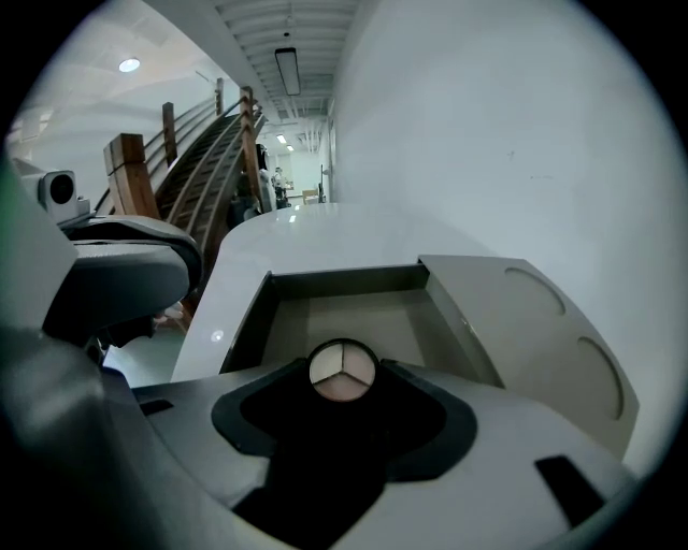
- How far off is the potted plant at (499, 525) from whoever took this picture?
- No potted plant in view
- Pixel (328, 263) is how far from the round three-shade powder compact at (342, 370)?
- About 18.4cm
